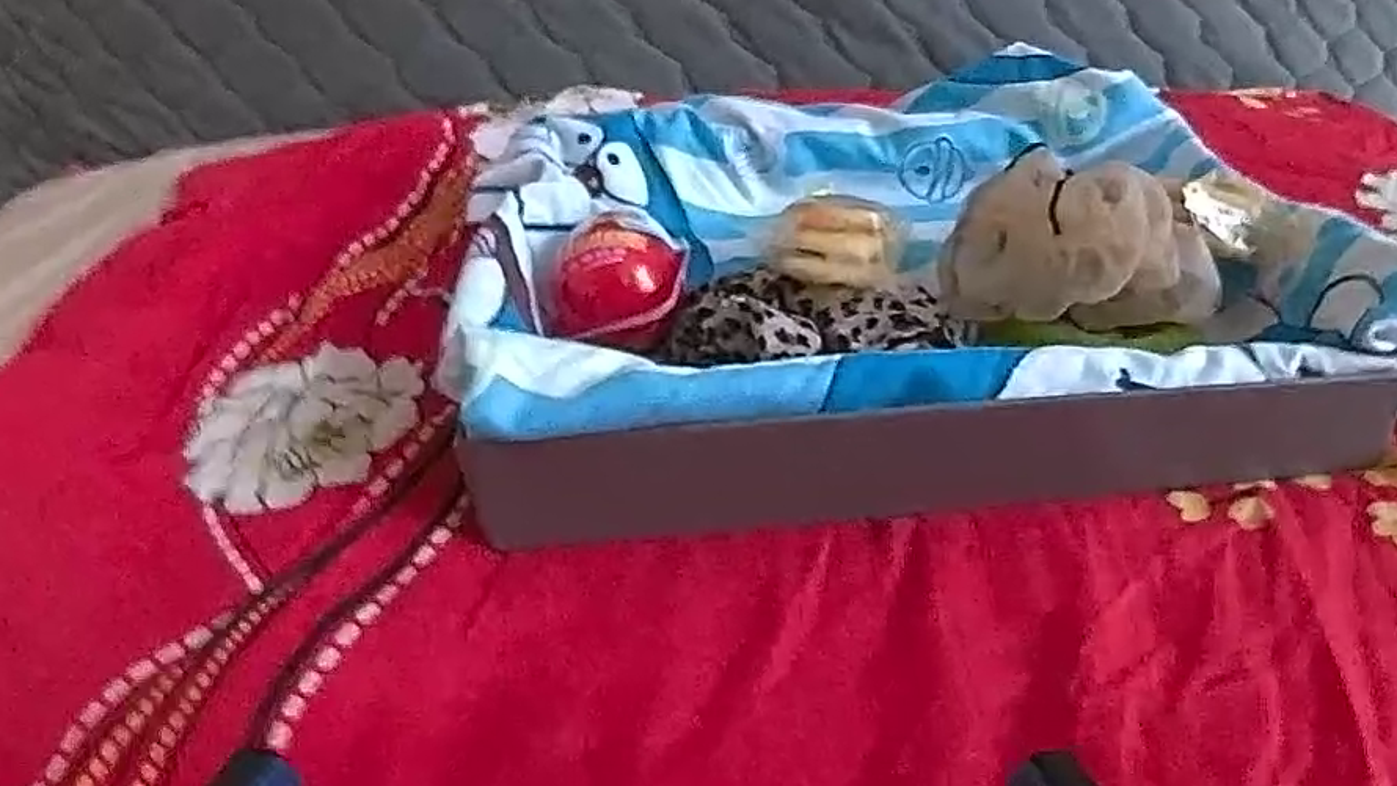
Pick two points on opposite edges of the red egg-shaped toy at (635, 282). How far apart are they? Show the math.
Physical size ≈ 4.5 cm
Edges: (553, 270), (683, 290)
Size in the image = √((683 - 553)² + (290 - 270)²) = 132 px
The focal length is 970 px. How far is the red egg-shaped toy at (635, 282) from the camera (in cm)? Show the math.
Distance from the camera = focal length × physical size / size in the image = 970 × 4.5 / 132 = 33.1 cm
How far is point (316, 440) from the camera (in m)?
0.30
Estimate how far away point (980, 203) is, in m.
0.30
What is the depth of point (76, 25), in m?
0.56
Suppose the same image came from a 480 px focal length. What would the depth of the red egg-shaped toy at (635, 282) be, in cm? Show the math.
Distance from the camera = focal length × physical size / size in the image = 480 × 4.5 / 132 = 16.4 cm
